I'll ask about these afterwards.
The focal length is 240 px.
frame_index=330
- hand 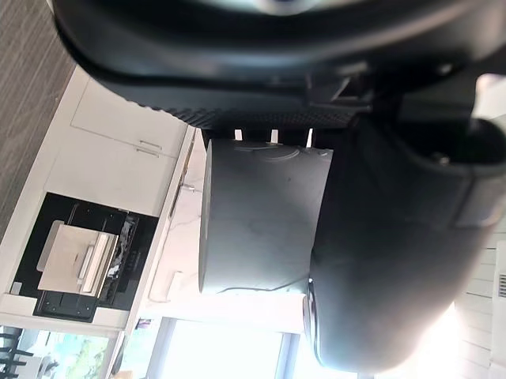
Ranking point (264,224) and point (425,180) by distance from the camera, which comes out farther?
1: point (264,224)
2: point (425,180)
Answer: 1
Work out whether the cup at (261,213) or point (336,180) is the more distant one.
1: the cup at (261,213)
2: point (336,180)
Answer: 1
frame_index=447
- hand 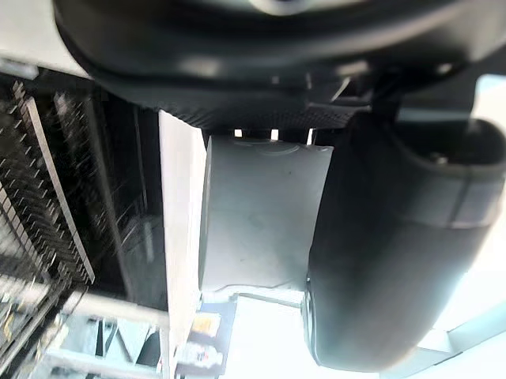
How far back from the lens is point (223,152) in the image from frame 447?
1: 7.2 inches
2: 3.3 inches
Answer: 2
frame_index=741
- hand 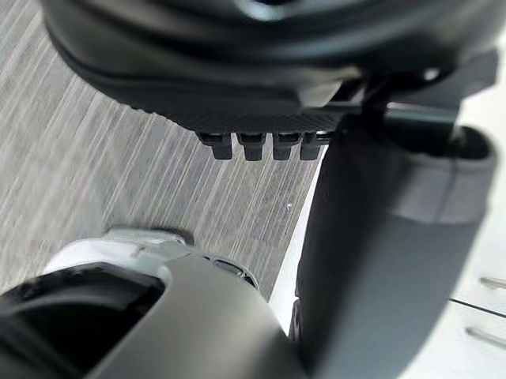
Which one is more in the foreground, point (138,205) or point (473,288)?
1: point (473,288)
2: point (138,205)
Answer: 1
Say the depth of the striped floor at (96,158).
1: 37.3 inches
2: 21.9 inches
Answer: 2
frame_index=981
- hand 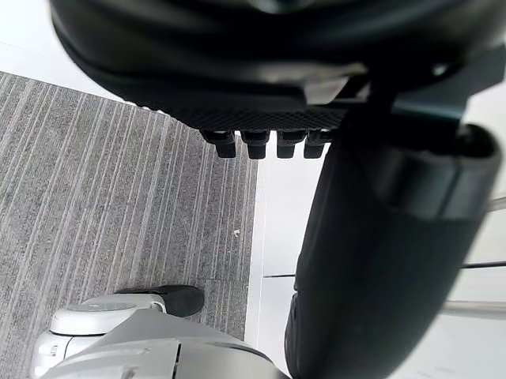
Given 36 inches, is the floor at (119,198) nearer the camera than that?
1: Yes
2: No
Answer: 1
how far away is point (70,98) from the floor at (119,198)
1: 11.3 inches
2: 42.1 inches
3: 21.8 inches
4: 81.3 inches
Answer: 1
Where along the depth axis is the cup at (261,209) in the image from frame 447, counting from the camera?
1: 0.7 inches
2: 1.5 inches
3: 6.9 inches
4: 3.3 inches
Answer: 4
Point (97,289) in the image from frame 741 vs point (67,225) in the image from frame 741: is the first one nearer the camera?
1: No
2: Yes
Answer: 2
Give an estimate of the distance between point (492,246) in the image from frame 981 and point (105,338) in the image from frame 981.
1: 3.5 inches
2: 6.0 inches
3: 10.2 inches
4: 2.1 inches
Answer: 3
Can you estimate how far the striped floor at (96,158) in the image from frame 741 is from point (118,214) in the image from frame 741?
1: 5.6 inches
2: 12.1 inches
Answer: 1
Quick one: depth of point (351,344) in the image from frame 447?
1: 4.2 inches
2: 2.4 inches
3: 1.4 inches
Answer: 2
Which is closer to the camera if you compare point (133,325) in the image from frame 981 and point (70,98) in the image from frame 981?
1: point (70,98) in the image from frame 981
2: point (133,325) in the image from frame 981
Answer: 2
